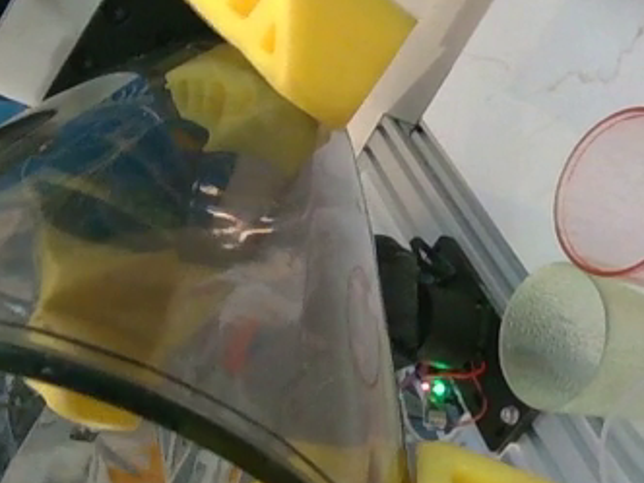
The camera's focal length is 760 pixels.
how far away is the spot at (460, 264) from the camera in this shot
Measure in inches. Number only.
25.2
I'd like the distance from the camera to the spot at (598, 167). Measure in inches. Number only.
14.4
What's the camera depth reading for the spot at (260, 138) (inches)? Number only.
4.5
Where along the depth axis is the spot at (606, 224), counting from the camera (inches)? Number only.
13.9
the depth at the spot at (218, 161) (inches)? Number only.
4.0
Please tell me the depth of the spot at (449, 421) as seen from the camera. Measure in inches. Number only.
24.0
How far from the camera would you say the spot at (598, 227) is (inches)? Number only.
14.0
